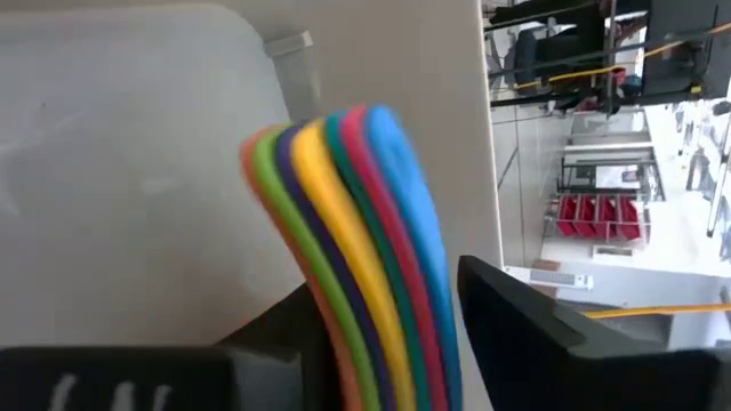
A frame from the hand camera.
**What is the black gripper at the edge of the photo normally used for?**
It is used for grasping and holding objects.

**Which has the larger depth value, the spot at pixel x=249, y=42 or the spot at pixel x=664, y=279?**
The spot at pixel x=664, y=279.

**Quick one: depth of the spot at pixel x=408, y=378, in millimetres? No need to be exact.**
About 75 mm.

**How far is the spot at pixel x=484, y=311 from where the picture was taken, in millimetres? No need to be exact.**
About 85 mm.

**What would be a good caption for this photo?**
A stack of bright, multicoloured layers sits between black gripper fingers, with a cluttered room seen sideways behind.

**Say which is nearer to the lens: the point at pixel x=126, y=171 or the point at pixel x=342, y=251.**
The point at pixel x=342, y=251.

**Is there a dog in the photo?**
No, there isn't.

